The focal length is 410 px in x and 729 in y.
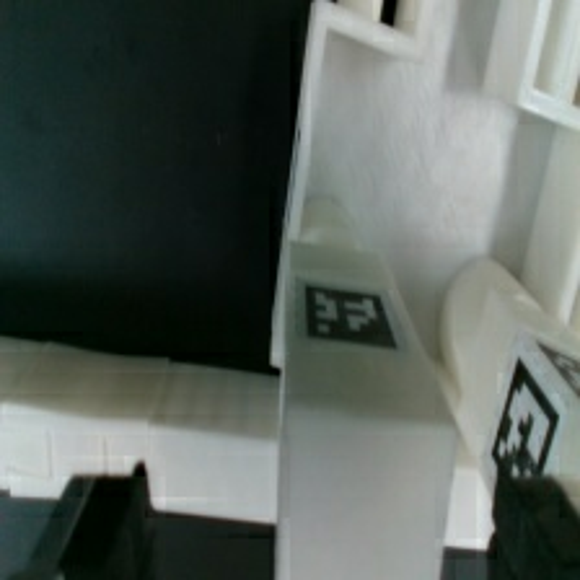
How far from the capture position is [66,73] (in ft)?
0.490

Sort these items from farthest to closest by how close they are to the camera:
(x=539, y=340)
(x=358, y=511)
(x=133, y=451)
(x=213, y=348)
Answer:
1. (x=213, y=348)
2. (x=133, y=451)
3. (x=539, y=340)
4. (x=358, y=511)

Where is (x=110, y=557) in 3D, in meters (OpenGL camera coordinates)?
(-0.029, -0.025, -0.065)

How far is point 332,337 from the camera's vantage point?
8.6 cm

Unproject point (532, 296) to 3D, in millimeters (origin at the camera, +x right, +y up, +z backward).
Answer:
(89, -3, -153)

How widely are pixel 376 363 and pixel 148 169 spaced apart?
0.109m

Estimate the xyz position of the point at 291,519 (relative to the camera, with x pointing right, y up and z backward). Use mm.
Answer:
(-1, -23, -70)

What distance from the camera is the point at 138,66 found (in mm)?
149

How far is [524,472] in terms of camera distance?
0.112 m

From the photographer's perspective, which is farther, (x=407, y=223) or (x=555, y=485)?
(x=407, y=223)

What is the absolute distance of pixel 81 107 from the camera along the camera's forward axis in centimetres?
15.2

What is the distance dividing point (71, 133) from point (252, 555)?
127 mm

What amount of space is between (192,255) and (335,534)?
10.7cm

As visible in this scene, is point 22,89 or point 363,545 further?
point 22,89

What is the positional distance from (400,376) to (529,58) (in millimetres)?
86

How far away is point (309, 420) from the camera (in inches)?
2.66

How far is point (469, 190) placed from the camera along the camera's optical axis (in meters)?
0.155

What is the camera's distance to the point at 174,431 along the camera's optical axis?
0.142 m

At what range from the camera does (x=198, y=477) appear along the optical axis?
145 mm

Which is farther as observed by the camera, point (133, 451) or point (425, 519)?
point (133, 451)

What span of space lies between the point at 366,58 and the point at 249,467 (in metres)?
0.092

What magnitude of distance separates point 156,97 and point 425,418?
0.121 meters

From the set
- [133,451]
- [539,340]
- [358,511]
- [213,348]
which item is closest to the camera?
[358,511]
